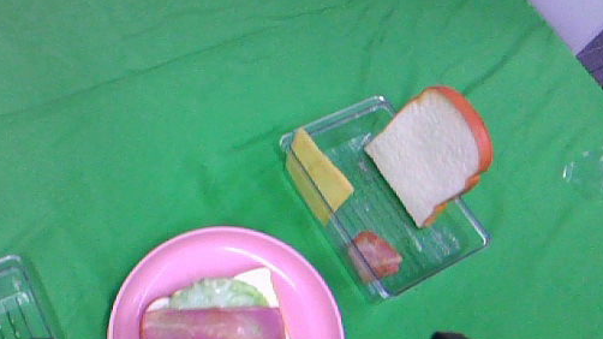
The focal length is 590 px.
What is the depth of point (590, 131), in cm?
73.5
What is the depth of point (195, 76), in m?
0.67
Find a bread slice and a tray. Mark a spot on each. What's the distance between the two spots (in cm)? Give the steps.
Bread slice: at (431, 154), depth ≈ 58.3 cm
Tray: at (341, 134), depth ≈ 66.9 cm
Offset in the image plane ≈ 8.1 cm
Depth offset = 66.9 − 58.3 = 8.6 cm
Total distance = √(offset in the image plane² + depth offset²) = √(8.1² + 8.6²) = 11.8 cm
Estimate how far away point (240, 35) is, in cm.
70.8
